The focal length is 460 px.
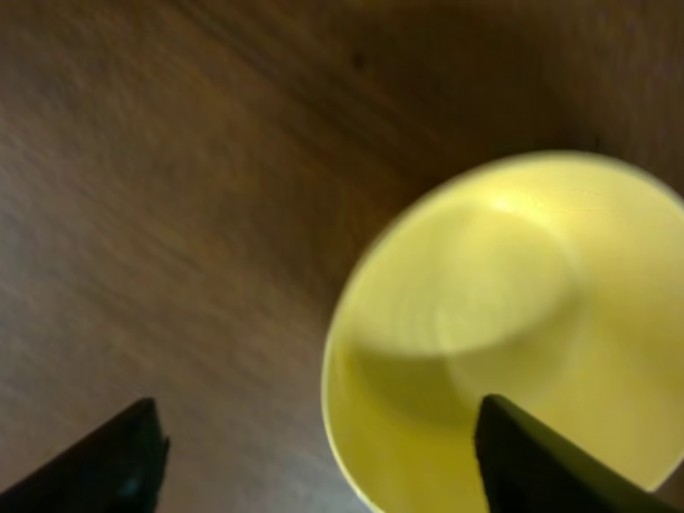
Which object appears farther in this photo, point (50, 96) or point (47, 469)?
point (50, 96)

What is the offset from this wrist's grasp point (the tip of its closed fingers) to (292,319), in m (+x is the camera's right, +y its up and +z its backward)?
(-0.013, 0.011, -0.072)

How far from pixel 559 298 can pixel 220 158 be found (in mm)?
134

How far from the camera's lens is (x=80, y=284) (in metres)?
0.15

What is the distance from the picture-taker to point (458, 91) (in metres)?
0.16

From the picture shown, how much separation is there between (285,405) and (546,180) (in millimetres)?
119

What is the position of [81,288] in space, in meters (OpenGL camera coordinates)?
(-0.089, -0.011, -0.155)

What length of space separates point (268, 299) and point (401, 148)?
0.230 feet

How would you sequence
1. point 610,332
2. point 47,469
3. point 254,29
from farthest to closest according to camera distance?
point 610,332 → point 254,29 → point 47,469

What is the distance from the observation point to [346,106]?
155 millimetres

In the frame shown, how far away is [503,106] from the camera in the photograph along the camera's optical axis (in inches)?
6.38

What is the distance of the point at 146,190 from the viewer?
15.1 cm

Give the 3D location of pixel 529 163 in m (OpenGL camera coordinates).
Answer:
(0.051, 0.025, -0.127)

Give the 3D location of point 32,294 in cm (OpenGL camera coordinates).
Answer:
(-10.6, -1.3, -15.3)

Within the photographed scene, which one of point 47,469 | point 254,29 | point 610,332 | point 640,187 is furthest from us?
point 610,332

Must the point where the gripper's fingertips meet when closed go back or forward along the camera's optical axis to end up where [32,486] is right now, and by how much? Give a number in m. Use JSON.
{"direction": "back", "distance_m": 0.036}

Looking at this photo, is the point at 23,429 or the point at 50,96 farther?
the point at 23,429

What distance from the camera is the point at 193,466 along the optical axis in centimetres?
17.4

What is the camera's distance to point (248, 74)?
148 millimetres

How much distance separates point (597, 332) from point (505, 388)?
0.04m

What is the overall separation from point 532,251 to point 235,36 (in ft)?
0.41

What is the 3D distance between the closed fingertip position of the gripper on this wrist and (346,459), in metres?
0.05

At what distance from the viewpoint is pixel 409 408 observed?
0.18 metres

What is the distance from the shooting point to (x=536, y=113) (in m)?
0.16

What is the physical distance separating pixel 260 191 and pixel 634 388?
14.7cm

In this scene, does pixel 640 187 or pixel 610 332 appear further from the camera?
pixel 610 332

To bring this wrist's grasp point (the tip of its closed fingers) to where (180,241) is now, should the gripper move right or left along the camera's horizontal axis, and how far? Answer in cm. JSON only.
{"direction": "left", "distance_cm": 5.1}
